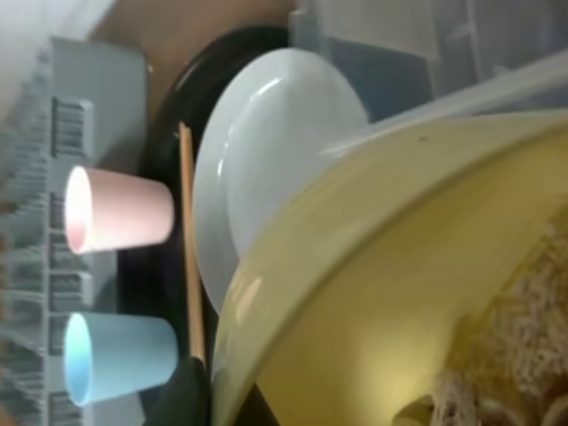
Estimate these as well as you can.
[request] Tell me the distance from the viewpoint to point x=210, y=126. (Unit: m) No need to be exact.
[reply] The camera is 0.39 m from point x=210, y=126.
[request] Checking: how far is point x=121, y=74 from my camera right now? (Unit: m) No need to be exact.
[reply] Approximately 0.52 m.
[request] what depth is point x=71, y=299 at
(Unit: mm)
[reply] It's 470 mm away.
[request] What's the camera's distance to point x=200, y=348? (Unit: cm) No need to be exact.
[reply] Roughly 41 cm from the viewpoint.
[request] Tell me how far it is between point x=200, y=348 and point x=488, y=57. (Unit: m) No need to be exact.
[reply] It's about 0.29 m.
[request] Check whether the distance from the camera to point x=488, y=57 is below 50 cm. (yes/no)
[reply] yes
